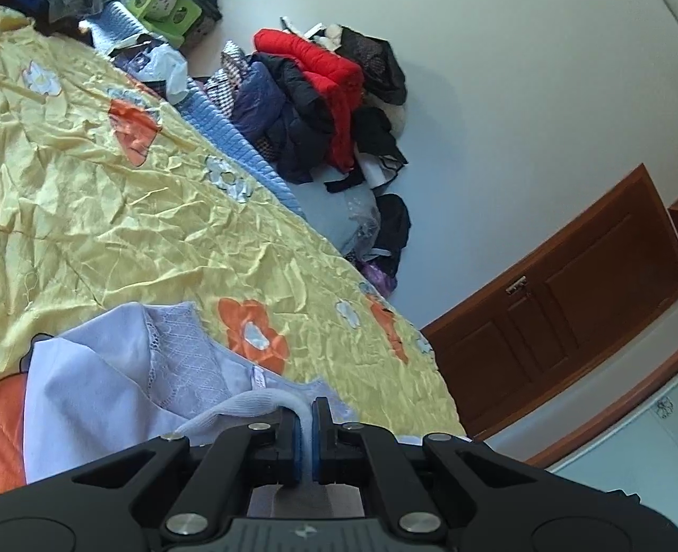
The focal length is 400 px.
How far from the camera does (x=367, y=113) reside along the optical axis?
1622 millimetres

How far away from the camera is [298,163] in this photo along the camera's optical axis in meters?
1.51

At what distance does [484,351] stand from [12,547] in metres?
2.41

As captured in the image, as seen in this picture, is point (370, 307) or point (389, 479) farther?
point (370, 307)

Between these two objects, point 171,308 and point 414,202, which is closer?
point 171,308

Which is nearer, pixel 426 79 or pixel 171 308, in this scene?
pixel 171 308

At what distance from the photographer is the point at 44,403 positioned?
0.15 m

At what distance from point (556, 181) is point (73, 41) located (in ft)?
7.30

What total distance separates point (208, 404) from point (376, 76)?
1.61m

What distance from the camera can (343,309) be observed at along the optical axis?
64.5cm

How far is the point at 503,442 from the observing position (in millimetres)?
2279

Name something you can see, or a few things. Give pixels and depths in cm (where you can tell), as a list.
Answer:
- small white garment [108, 383]: 18.2 cm
- yellow flowered bedspread [44, 196]: 24.8 cm
- lace panel [188, 350]

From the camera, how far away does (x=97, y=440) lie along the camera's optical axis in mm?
167

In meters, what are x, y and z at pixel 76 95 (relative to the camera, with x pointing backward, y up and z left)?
(-0.369, 0.230, 0.311)

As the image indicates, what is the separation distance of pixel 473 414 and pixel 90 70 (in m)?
2.52

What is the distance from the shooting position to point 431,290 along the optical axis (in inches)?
86.95

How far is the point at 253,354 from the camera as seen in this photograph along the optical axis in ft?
1.21

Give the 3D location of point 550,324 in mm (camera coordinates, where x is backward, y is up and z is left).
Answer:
(-2126, -263, -1270)
